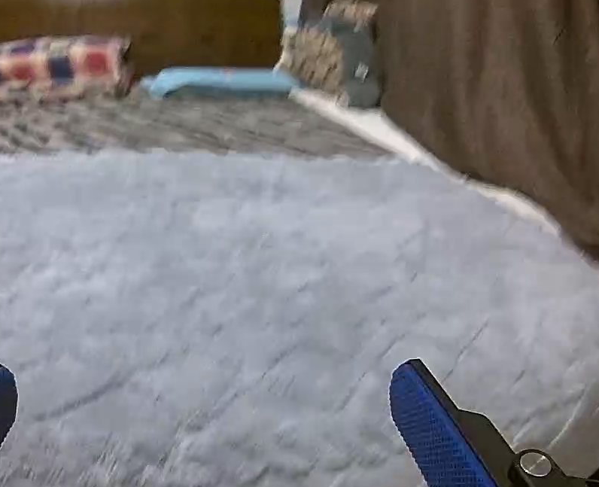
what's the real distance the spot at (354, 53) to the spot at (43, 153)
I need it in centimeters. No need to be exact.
126 cm
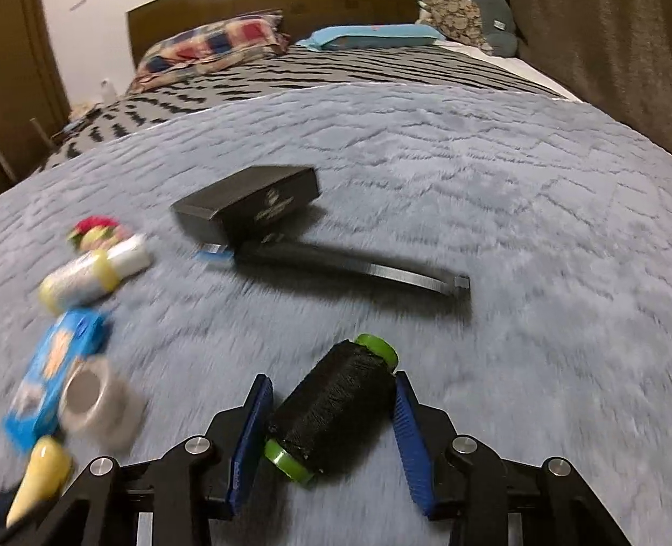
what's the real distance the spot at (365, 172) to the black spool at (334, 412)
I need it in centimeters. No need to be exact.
20 cm
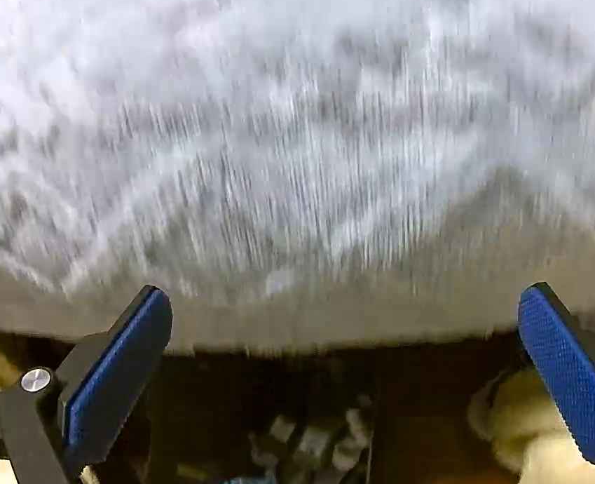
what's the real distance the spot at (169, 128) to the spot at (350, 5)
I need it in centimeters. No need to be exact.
8 cm
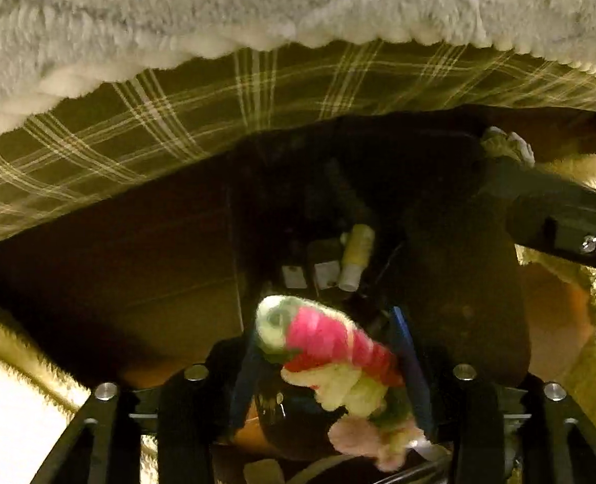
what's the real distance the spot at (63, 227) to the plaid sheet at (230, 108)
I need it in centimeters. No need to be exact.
36 cm
